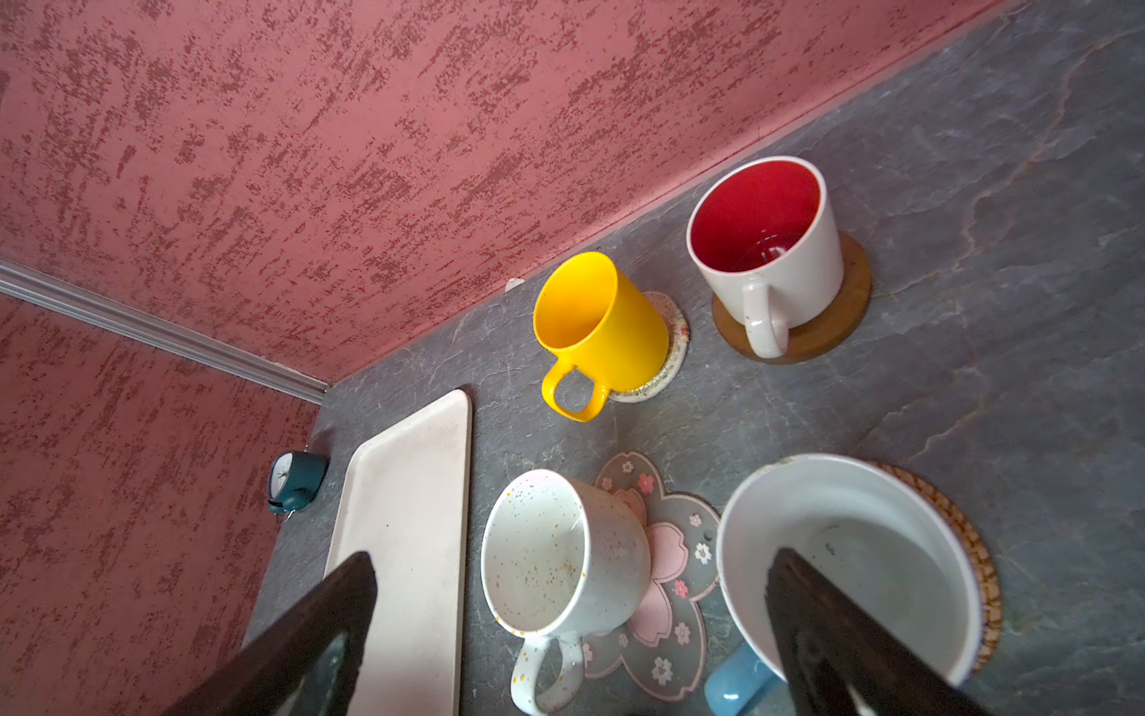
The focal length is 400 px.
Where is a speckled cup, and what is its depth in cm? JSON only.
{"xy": [558, 558], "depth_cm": 32.5}
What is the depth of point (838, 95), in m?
0.369
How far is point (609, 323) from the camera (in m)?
0.285
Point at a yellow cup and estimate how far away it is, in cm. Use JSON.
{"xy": [601, 329], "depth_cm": 28.3}
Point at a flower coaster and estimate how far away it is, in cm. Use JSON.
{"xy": [665, 545], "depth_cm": 29.5}
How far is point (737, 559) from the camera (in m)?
0.178
